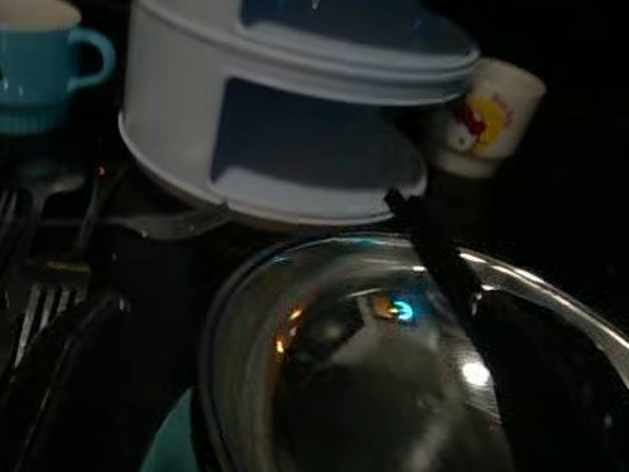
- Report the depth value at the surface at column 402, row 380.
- roughly 0.21 m
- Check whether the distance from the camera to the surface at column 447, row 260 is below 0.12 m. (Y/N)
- N
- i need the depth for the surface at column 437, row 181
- roughly 0.50 m
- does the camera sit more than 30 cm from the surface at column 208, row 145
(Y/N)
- Y
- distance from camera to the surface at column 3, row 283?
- roughly 0.28 m
